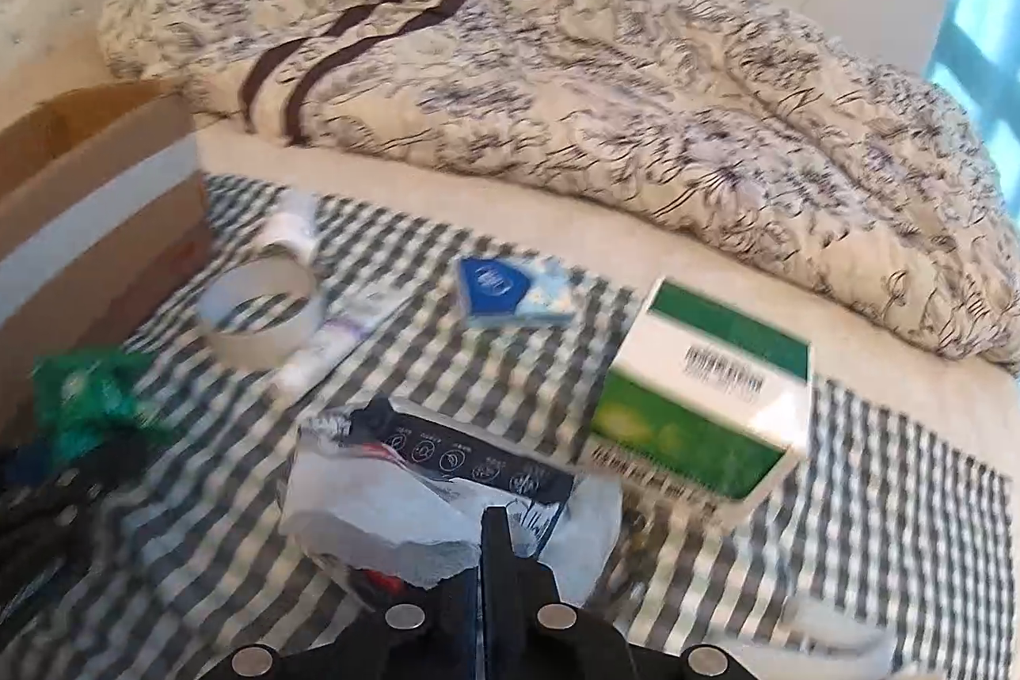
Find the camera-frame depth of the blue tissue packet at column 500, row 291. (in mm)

301 mm or so.

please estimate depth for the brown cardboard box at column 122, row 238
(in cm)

I'd say 24.1 cm.

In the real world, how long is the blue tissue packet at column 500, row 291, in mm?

75 mm, roughly.

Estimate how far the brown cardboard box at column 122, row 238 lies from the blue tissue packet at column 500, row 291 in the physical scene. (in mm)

I get 251 mm.

